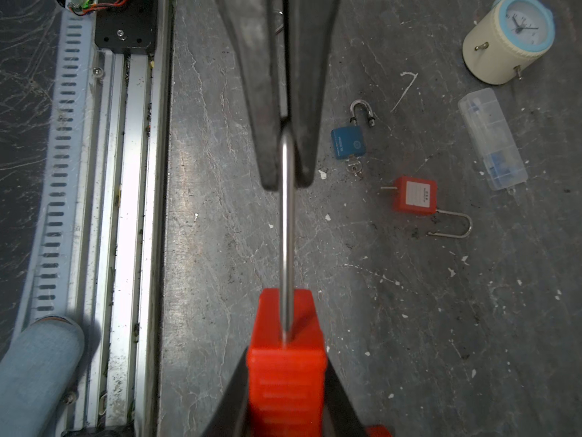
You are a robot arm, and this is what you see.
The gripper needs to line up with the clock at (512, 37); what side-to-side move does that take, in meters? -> right: 0.280 meters
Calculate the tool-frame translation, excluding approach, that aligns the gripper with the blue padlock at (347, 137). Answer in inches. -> right: 3.3 inches; up: 1.3 inches
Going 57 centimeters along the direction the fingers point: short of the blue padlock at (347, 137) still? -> no
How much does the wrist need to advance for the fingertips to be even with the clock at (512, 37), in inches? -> about 11.5 inches
